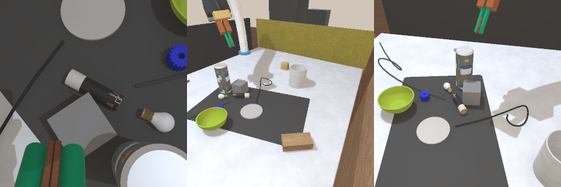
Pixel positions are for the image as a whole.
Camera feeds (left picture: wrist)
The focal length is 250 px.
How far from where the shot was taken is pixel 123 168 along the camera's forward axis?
171 mm

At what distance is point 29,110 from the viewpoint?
1.020 ft

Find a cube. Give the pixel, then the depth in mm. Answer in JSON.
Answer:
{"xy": [82, 125], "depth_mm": 254}

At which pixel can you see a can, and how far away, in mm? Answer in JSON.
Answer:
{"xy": [156, 175], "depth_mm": 166}

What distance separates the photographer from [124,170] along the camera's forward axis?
17.0 cm

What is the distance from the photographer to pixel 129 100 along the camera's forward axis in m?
0.310

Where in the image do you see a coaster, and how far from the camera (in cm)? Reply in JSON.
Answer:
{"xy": [93, 10], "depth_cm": 32.8}

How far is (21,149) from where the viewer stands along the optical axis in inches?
11.93

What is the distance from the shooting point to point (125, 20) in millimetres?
328

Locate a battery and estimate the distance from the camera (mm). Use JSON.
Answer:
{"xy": [93, 90], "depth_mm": 292}

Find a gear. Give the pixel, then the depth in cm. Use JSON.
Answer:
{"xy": [182, 54], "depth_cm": 30.4}

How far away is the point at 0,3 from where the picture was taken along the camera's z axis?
0.338 meters

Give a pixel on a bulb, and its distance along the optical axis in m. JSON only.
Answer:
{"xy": [159, 120], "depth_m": 0.285}
